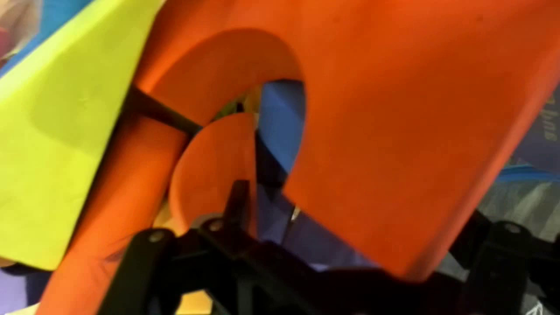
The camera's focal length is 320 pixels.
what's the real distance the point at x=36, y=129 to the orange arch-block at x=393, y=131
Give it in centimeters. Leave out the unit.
14.2
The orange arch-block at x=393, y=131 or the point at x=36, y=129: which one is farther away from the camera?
point at x=36, y=129
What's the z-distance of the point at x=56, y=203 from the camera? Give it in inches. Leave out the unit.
6.1
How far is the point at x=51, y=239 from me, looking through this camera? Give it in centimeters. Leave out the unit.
16.4
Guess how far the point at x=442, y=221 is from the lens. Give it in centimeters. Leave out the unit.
9.0
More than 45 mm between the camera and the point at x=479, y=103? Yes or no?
Yes
